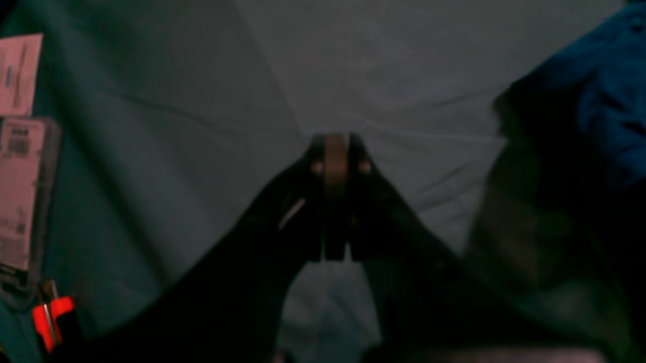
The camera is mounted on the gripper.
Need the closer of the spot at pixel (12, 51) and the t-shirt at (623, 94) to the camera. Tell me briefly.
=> The t-shirt at (623, 94) is closer to the camera.
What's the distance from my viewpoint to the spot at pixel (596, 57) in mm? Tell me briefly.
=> About 170 mm.
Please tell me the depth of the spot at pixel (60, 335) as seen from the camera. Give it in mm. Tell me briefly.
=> Depth: 228 mm.
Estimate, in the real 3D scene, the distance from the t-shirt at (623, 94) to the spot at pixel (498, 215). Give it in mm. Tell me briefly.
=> Approximately 97 mm.
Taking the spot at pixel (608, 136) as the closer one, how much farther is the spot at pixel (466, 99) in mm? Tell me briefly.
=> Estimated 41 mm.
